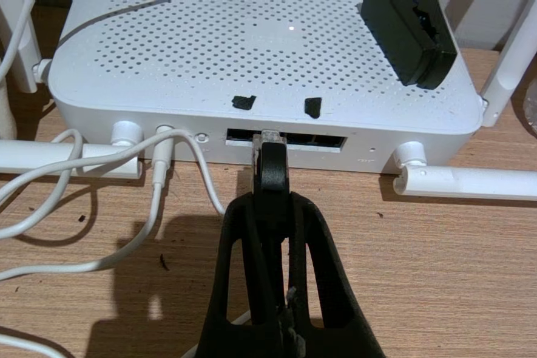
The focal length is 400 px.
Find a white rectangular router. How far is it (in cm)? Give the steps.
Position in the image: (156, 61)
Edges: (50, 67), (476, 93)
Apparent size = √((476 − 50)² + (93 − 67)²) = 427 px
Physical size ≈ 19.8 cm
Depth = focal length × physical size ÷ apparent size = 400 × 19.8 ÷ 427 = 18.5 cm
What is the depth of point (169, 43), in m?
0.18
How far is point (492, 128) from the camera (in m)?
0.23
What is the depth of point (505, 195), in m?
0.18
